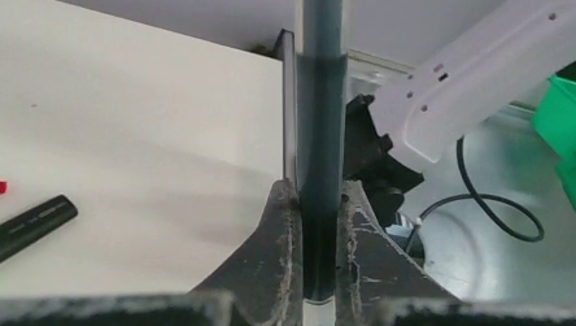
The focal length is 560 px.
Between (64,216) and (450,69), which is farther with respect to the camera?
(64,216)

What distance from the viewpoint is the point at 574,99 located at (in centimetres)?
70.8

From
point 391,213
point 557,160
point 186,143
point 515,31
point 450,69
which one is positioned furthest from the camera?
point 557,160

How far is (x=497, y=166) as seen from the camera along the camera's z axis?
0.711 meters

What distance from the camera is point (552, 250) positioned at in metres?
0.643

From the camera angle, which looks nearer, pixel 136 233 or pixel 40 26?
pixel 136 233

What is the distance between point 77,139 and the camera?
20.85 inches

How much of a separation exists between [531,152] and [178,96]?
485 mm

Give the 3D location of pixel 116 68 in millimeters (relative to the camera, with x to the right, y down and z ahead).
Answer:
(-182, -102, 605)

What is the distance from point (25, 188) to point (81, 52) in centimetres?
18.5

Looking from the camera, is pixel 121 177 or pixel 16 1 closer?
pixel 121 177

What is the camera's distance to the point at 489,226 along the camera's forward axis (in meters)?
0.634

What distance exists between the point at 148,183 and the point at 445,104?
27.9 cm

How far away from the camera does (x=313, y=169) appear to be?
0.366 ft

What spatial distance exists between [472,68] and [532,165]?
41.0 centimetres

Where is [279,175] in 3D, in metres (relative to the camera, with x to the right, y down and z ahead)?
(-0.007, 0.013, 0.584)

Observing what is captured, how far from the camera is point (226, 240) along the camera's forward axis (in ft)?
1.681

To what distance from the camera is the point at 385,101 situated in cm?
43.7

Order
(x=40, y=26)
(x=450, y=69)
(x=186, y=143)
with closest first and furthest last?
1. (x=450, y=69)
2. (x=186, y=143)
3. (x=40, y=26)

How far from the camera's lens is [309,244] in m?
0.101

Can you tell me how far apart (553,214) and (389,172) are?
0.362 m

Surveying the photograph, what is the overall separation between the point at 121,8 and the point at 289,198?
65.9 cm

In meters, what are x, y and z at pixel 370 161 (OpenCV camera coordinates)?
(0.064, -0.001, 0.427)
